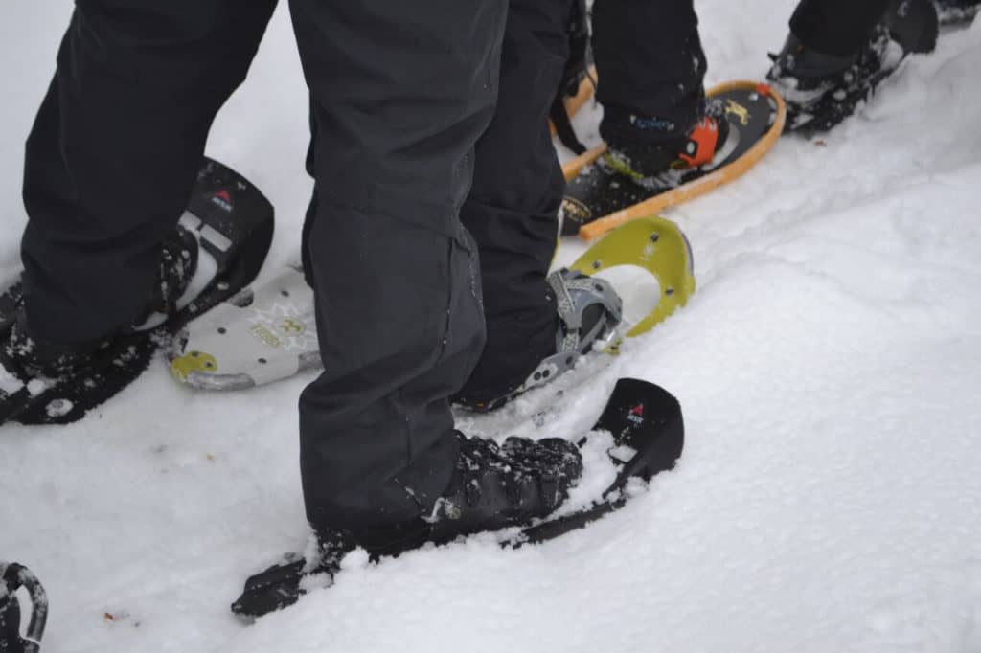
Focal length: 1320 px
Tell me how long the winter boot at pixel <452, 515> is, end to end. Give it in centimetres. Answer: 33.1 cm
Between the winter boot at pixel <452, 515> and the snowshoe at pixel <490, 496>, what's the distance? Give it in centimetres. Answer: 4.2 cm
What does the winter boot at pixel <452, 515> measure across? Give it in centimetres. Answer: 9.5 cm
